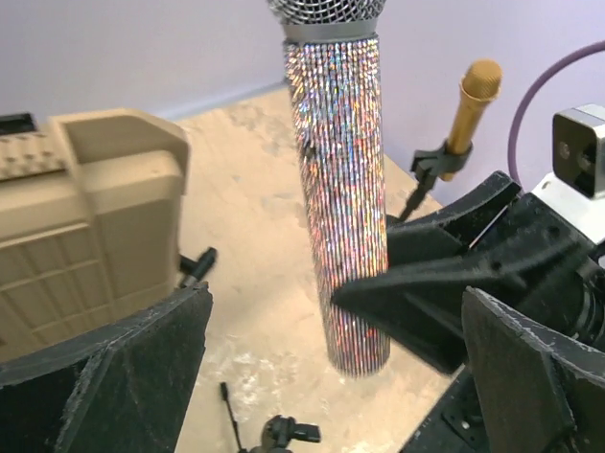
- the silver glitter microphone separation from fingertips: 10.0 cm
